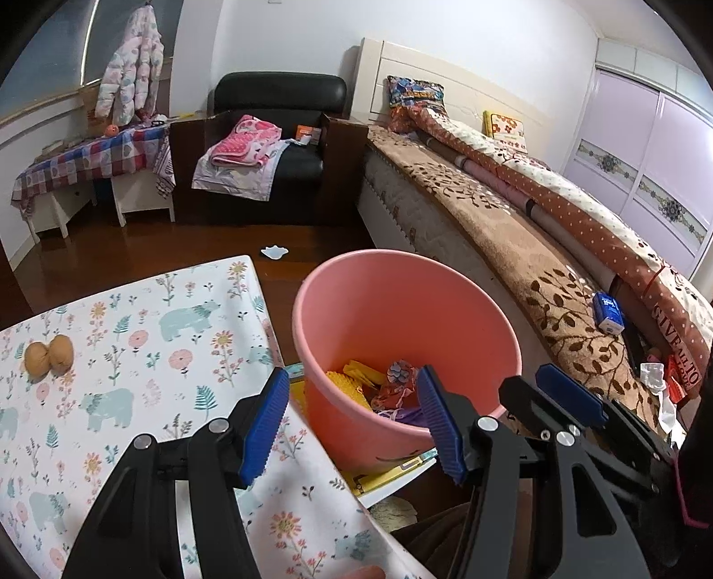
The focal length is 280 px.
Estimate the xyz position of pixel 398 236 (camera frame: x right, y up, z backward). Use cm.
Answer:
(14.0, 17.8, -91.4)

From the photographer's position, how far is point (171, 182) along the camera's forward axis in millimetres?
1004

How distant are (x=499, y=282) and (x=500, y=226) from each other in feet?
0.52

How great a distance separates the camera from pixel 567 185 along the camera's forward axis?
534 mm

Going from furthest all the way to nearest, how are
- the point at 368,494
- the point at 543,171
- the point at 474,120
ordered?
1. the point at 474,120
2. the point at 543,171
3. the point at 368,494

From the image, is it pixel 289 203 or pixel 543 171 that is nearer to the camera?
pixel 543 171

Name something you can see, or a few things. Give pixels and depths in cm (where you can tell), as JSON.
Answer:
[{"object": "checked cloth", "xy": [83, 159]}, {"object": "long bed", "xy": [514, 221], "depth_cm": 58.8}, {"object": "brown leaf-patterned blanket", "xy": [551, 285], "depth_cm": 40.2}, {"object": "rolled orange dotted quilt", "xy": [596, 213]}, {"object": "dark polished wooden floor", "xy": [146, 242], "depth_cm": 106.2}, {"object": "low white table", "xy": [65, 195]}]

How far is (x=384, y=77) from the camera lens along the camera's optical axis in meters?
1.37

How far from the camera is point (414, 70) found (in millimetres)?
1348

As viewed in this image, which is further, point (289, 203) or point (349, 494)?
point (289, 203)

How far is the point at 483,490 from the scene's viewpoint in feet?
0.16

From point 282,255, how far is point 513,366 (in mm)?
1046

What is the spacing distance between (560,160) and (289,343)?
2.87 m

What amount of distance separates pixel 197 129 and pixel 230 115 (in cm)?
42.0

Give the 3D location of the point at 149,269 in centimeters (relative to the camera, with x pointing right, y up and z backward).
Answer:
(-88.4, 9.7, -94.2)

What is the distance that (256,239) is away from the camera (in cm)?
119.5

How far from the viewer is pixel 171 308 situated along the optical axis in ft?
0.78

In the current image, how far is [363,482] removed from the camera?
12.61 inches
